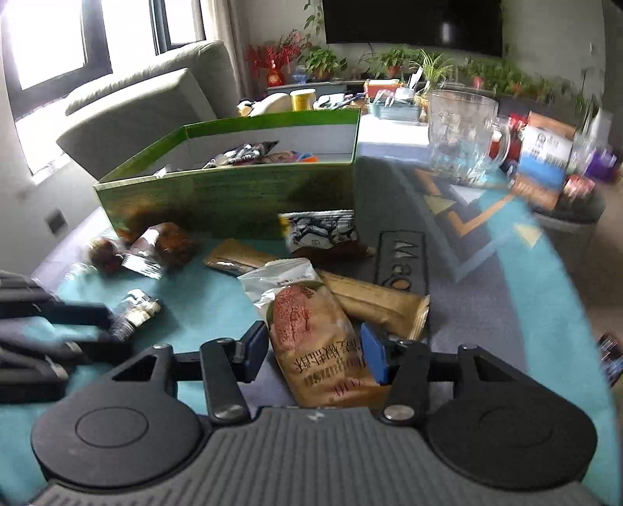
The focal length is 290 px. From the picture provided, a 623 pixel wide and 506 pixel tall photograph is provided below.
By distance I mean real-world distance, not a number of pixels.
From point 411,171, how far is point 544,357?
0.27 m

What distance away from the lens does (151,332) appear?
17.7cm

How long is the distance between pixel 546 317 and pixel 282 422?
194 mm

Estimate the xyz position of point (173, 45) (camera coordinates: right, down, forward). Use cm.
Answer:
(-100.1, -151.1, 145.5)

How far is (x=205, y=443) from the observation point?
0.04 metres

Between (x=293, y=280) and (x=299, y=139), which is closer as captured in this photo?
(x=293, y=280)

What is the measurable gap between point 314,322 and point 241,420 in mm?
78

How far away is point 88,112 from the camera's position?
534 mm

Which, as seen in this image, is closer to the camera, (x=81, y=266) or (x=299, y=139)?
(x=81, y=266)

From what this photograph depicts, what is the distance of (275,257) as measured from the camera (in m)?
0.22

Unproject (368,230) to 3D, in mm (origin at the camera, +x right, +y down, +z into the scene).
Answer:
(46, -24, 244)

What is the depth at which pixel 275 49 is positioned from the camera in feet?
6.71

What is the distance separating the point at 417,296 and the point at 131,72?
83.8cm

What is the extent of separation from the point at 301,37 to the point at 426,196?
8.145 feet

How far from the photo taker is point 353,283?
183 mm

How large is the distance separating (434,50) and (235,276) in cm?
264.8

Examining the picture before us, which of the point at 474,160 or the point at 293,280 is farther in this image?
the point at 474,160

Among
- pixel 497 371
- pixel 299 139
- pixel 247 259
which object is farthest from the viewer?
pixel 299 139

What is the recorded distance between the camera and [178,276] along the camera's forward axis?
0.22 metres

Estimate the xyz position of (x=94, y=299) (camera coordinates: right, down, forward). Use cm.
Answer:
(-20.1, 3.8, 20.6)

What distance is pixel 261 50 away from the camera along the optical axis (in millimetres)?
2009

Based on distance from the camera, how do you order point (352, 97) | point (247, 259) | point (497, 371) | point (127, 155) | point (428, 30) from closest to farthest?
point (497, 371), point (247, 259), point (127, 155), point (352, 97), point (428, 30)

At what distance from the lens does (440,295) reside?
0.18 m
